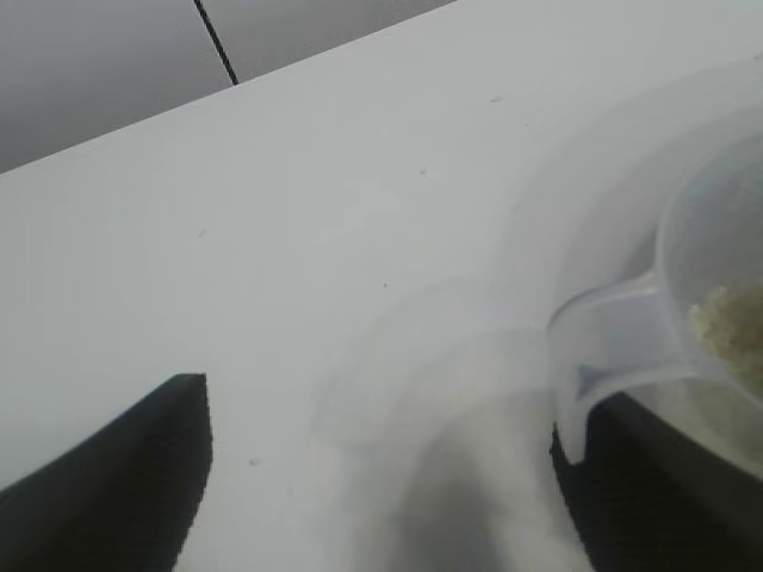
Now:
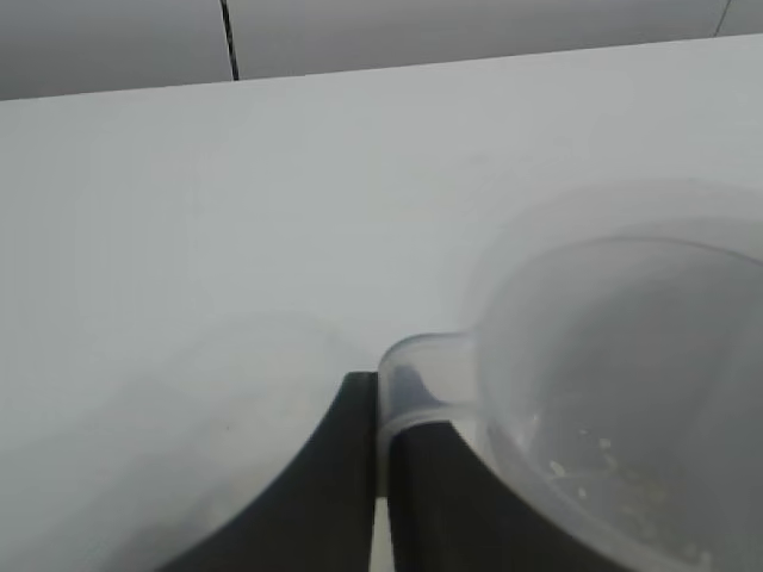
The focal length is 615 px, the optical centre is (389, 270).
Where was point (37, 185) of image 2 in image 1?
[50, 244]
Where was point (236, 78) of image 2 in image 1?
[235, 82]
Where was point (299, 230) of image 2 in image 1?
[311, 225]
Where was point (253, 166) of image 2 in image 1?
[255, 169]
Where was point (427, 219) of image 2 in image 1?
[447, 178]
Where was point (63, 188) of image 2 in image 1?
[74, 241]
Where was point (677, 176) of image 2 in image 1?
[737, 52]
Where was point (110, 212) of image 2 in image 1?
[120, 254]
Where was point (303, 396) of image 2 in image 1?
[337, 408]
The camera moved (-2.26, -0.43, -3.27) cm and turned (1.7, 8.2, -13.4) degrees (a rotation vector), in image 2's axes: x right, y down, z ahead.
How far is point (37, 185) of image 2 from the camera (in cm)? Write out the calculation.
Match in image 1: (50, 244)
Lens distortion: small
With the camera's turn undone = (50, 244) rotated by (-1.7, -8.2, 13.4) degrees = (-58, 165)
Parallax in x = -58 - 37 = -95 px
Pixels from centre = -58 - 389 = -447 px
Depth = (focal length * move right - pixels from centre * move ahead) / parallax = (615 * (-2.26) - (-447) * (-3.27)) / (-95) = (-1389.9 - 1461.69) / (-95) = -2851.59 / (-95) = 30.0 cm
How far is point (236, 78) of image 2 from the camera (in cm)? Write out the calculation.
Match in image 1: (235, 82)
Lens distortion: small
With the camera's turn undone = (235, 82) rotated by (-1.7, -8.2, 13.4) degrees = (189, 52)
Parallax in x = 189 - 236 = -47 px
Pixels from centre = 189 - 389 = -200 px
Depth = (focal length * move right - pixels from centre * move ahead) / parallax = (615 * (-2.26) - (-200) * (-3.27)) / (-47) = (-1389.9 - 654) / (-47) = -2043.9 / (-47) = 43.5 cm
